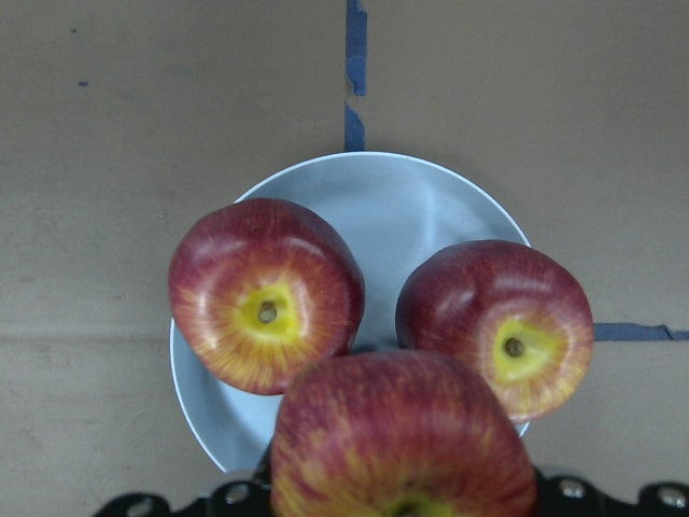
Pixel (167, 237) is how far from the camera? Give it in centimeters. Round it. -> roughly 24 cm
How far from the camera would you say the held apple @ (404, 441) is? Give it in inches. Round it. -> roughly 4 in
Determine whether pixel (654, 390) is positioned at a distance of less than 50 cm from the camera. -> yes
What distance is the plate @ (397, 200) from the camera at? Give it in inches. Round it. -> roughly 9 in
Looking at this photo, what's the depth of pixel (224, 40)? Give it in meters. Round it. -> roughly 0.23 m
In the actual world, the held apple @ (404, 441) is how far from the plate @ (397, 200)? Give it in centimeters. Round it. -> roughly 15 cm
